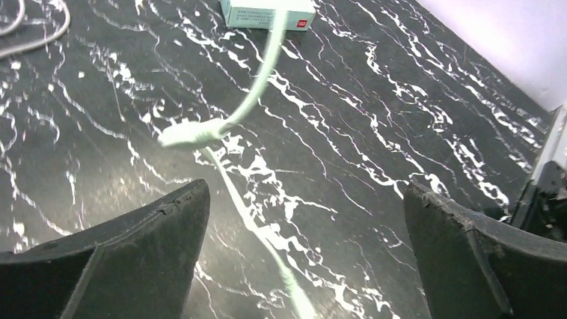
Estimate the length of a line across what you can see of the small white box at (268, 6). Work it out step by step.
Real size ≈ 12.4 cm
Edges: (219, 0), (315, 12)
Apparent size = √((315 - 219)² + (12 - 0)²) = 97 px
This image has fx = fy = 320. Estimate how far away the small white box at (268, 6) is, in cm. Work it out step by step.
Distance = focal length × real size / apparent size = 320 × 12.4 / 97 = 40.9 cm
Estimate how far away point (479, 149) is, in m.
0.447
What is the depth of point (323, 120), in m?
0.375
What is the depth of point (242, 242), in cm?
27.2
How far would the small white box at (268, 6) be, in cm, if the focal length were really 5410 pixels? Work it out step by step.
Distance = focal length × real size / apparent size = 5410 × 12.4 / 97 = 691.6 cm
